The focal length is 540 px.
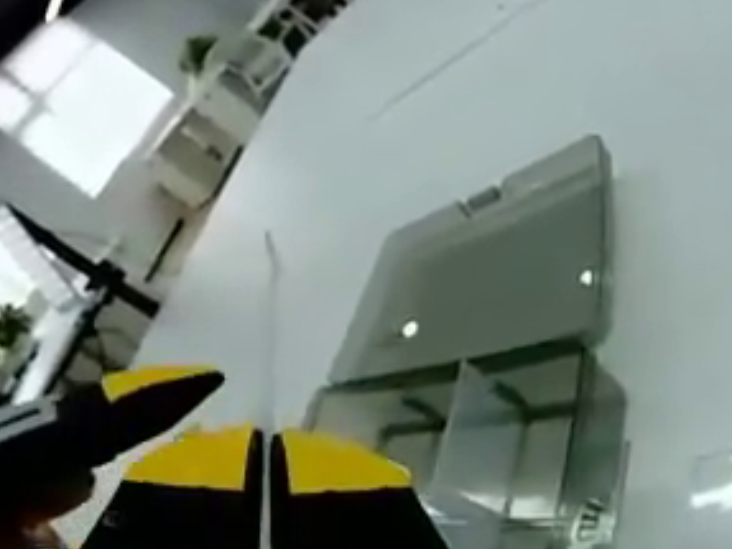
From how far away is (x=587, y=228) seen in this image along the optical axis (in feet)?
0.780

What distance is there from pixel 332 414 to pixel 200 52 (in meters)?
4.300

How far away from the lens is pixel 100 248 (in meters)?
4.620

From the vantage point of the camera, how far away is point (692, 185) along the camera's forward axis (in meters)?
0.226

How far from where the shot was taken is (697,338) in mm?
191

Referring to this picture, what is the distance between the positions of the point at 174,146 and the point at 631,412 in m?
4.942

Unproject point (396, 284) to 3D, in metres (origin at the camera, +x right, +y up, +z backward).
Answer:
(0.019, -0.007, -0.335)

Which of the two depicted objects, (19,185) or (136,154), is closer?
(19,185)

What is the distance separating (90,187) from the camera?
15.264ft

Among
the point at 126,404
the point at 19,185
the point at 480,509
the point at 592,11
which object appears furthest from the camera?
the point at 19,185

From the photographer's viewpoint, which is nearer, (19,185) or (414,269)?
(414,269)

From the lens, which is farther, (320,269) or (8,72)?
(8,72)

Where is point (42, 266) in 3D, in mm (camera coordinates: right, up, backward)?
(-590, -2, -868)

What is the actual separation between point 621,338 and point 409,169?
28.7 centimetres

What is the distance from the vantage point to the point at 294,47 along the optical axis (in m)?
3.510

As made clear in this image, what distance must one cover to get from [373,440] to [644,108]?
246mm

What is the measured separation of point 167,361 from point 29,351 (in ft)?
8.359

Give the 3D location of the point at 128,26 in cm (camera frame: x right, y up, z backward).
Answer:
(-254.8, 268.2, -503.1)

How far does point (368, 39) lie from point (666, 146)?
0.693m

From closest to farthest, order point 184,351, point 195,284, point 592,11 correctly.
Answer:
point 592,11 < point 184,351 < point 195,284

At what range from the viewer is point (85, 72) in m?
4.774

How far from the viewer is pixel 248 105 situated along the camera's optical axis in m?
3.773

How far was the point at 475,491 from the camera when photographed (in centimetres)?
23.4
